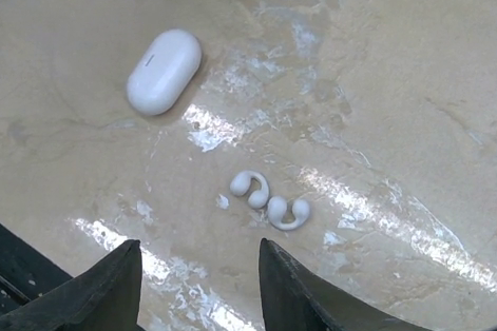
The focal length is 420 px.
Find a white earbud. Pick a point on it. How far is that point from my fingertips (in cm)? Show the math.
Where the fingertips would meet: at (198, 249), depth ≈ 14.9 cm
White earbud: at (240, 187), depth ≈ 28.1 cm
Ahead = object depth − fingertip depth = 28.1 − 14.9 = 13.2 cm
Right of the fingertips ≈ 2.7 cm
Down from the fingertips ≈ -2.6 cm
Distance = √(ahead² + right² + down²) = √(13.2² + 2.7² + (-2.6)²) = 13.7 cm
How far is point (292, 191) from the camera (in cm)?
28.5
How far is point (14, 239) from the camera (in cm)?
33.1
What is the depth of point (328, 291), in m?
0.10
